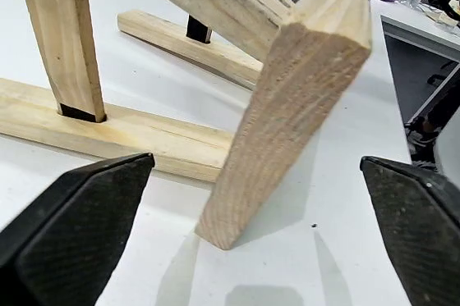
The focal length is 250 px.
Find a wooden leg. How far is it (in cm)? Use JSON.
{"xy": [320, 50], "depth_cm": 7.2}
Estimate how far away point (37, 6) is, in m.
0.116
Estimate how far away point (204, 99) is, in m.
0.249
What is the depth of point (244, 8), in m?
0.096
